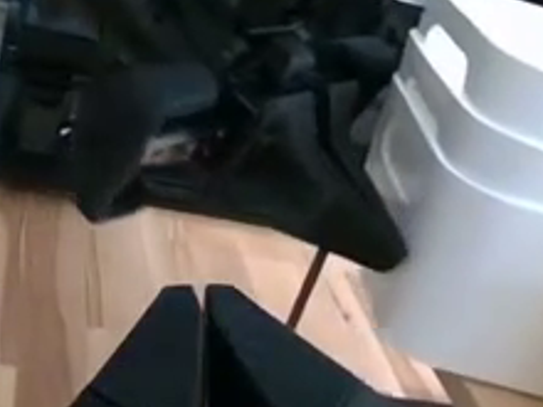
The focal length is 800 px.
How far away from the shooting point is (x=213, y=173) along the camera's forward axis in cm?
31.9

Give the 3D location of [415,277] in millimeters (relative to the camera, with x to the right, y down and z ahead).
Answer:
(56, 30, 342)

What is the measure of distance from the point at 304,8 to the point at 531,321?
152mm

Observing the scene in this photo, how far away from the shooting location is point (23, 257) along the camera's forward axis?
56.5cm

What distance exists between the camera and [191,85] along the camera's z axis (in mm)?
315

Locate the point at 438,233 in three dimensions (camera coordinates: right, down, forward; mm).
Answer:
(63, 11, 330)

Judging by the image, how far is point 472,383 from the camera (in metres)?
0.348

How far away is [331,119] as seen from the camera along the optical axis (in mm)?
339

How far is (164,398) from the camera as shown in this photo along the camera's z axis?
72 millimetres

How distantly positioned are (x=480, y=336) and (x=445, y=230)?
0.047 metres

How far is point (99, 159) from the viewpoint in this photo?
0.313 metres

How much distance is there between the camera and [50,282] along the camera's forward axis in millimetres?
551

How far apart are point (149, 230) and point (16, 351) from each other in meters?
0.201

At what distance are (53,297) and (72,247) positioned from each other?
6.7cm

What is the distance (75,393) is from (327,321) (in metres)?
0.228

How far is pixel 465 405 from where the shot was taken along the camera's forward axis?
34.2 cm

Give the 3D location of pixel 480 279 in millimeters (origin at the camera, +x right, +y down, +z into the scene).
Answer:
(78, 29, 328)
